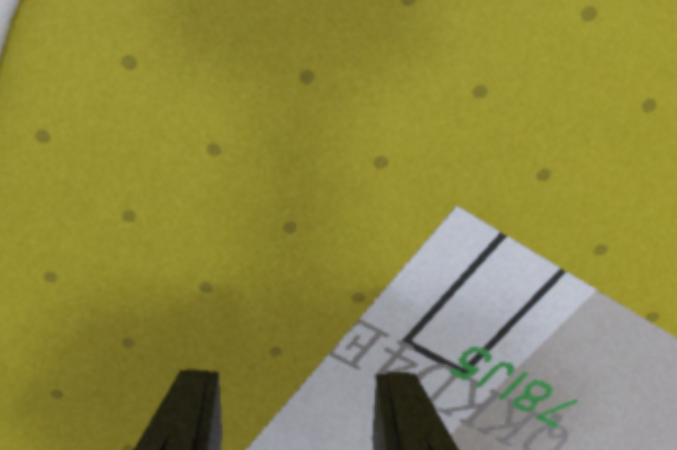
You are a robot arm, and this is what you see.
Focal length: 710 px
Question: Give me the in-plane correction for aiming the gripper at the surface at (x=617, y=104).
a: 2 in to the left; 1 in down
b: 2 in to the right; 1 in up
c: 2 in to the right; 1 in down
d: 2 in to the left; 1 in up
Answer: b: 2 in to the right; 1 in up

Question: Does the TCP fall short of the surface at (x=617, y=104) after 3 in along its heading?
a: No
b: Yes
Answer: a: No

Question: Tell me how far the end effector's fingertips are from the surface at (x=580, y=439).
a: 3 in
b: 7 in
Answer: a: 3 in

